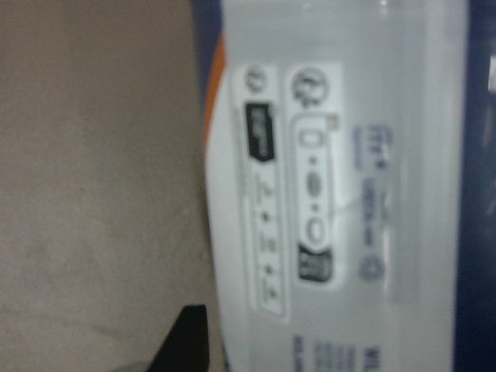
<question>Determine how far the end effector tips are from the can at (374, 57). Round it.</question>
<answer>Approx. 0.12 m</answer>
